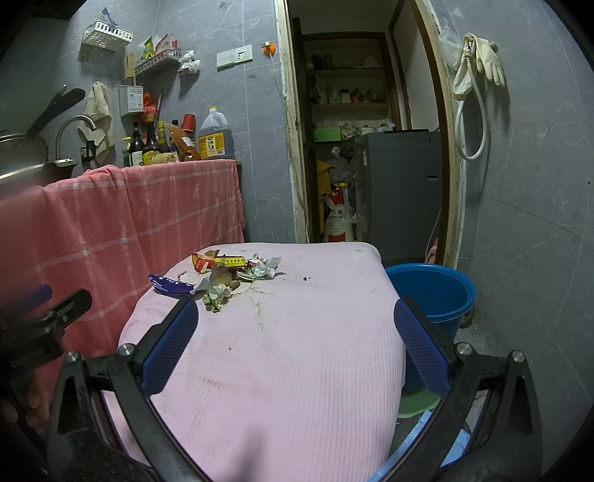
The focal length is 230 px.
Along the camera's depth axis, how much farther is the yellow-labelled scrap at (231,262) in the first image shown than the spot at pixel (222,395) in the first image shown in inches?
8.8 inches farther.
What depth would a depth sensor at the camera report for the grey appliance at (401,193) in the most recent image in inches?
Somewhere near 46.2 inches.
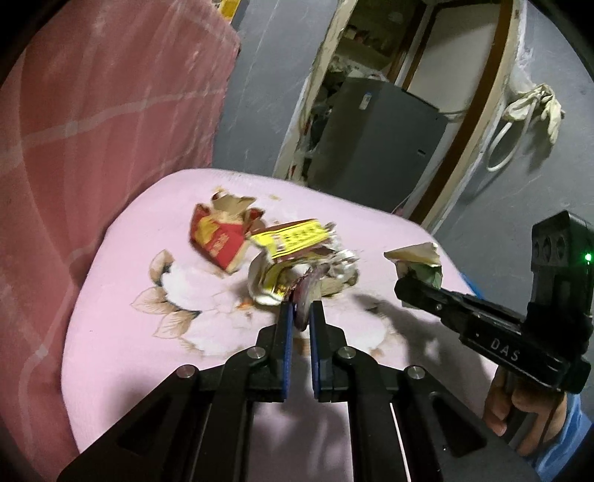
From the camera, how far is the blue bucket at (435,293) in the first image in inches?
I'd estimate 20.8 inches.
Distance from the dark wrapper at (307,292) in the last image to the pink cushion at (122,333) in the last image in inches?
approx 4.4 inches
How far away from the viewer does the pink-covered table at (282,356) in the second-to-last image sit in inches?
Its depth is about 8.8 inches.
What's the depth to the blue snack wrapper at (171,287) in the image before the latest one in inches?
Somewhere near 14.3 inches.
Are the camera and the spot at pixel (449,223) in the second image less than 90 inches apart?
Yes
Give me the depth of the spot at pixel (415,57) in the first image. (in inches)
Close to 43.9 inches.
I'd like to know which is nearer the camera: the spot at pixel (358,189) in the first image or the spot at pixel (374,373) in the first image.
The spot at pixel (374,373) in the first image sits closer.
